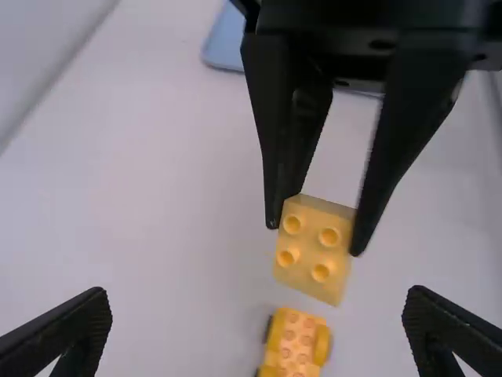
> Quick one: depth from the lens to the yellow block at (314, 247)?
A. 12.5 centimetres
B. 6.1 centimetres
A
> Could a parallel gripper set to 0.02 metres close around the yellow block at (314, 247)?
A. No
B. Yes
A
